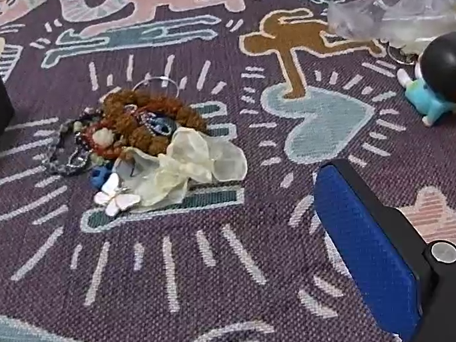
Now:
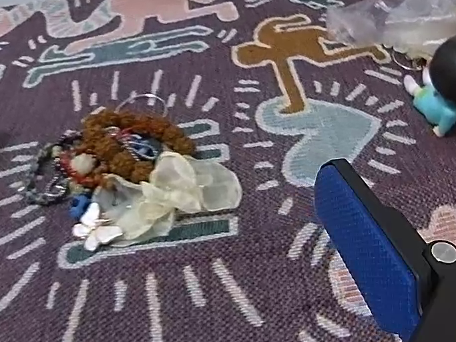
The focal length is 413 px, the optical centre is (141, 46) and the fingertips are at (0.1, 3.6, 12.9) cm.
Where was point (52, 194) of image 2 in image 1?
[74, 165]
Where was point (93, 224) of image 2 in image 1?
[113, 192]
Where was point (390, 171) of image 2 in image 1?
[382, 153]
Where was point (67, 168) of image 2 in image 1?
[88, 141]
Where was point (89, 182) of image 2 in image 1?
[109, 154]
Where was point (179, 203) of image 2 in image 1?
[193, 174]
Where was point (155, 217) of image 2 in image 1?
[171, 186]
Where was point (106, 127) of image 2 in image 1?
[125, 105]
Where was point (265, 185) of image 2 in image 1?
[268, 161]
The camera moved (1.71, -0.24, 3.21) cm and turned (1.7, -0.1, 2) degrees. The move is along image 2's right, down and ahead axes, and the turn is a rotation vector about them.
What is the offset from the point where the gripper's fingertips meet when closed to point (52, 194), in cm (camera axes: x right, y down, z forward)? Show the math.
In image 1: (74, 165)
Lens distortion: too large to triangulate
Depth by eye ~ 30.7 cm
Right of the camera ~ -7.1 cm
Down from the camera ~ 11.7 cm
Offset = (right, down, depth) - fingertips = (-7.1, 11.7, 30.7) - (0.1, 3.6, 12.9) = (-7.2, 8.1, 17.8) cm
Between the fingers? no
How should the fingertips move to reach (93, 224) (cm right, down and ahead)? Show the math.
In image 1: (113, 192)
Lens distortion: too large to triangulate
Depth by eye ~ 27.5 cm
Right of the camera ~ -3.4 cm
Down from the camera ~ 12.8 cm
Offset = (right, down, depth) - fingertips = (-3.4, 12.8, 27.5) - (0.1, 3.6, 12.9) = (-3.5, 9.2, 14.6) cm
Between the fingers? no
